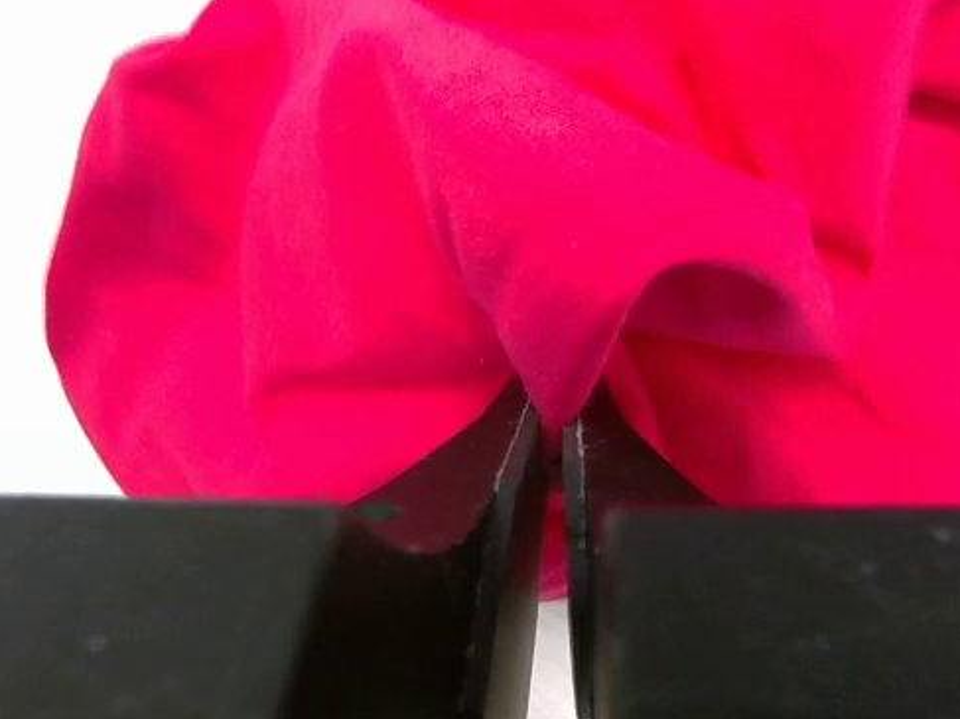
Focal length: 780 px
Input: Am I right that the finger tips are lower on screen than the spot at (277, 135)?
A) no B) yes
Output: B)
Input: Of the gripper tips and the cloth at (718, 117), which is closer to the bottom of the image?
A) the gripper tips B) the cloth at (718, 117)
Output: A)
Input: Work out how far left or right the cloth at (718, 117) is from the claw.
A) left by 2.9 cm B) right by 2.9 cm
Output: B)
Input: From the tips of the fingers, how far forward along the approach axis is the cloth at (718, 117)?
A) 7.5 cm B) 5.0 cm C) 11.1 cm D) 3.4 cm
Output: D)
